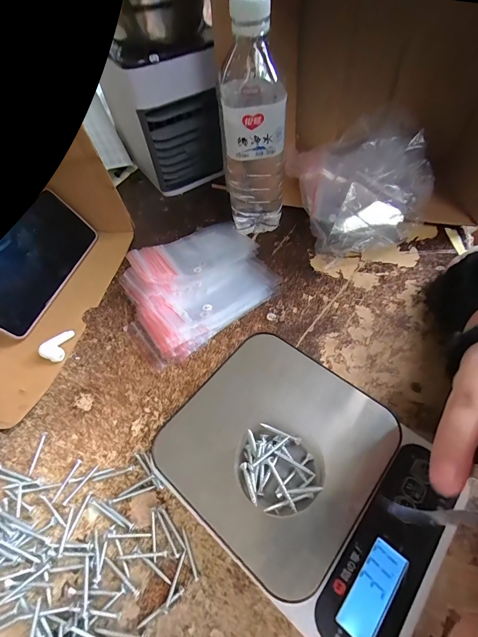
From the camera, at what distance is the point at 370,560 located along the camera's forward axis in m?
0.199

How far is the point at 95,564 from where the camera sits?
0.722ft

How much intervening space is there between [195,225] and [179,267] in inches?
3.55

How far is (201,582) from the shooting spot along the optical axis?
0.701 ft

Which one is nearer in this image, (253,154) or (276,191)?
(253,154)

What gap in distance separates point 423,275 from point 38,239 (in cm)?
43.2

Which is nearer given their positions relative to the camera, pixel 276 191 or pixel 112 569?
pixel 112 569

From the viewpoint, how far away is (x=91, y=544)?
22.9 centimetres

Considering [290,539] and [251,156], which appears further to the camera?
[251,156]

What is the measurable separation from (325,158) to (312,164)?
0.024m

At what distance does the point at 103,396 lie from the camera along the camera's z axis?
0.295m

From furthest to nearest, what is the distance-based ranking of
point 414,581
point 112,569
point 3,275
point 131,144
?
1. point 131,144
2. point 3,275
3. point 112,569
4. point 414,581

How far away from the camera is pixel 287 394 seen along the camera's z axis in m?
0.258

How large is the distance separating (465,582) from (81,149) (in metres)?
0.486

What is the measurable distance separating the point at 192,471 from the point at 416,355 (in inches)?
8.72

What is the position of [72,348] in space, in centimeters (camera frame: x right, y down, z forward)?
(-17.0, 3.0, 32.6)

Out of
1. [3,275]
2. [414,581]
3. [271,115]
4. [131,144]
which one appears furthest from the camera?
[131,144]

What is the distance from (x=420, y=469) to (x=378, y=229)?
10.39 inches

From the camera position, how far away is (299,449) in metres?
0.222

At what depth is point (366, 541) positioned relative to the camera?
20.3 cm

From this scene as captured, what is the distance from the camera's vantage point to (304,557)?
0.644 feet

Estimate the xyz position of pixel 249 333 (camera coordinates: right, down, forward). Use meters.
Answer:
(0.011, 0.015, 0.323)

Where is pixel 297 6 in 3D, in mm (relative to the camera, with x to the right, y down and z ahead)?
(64, -342, 344)
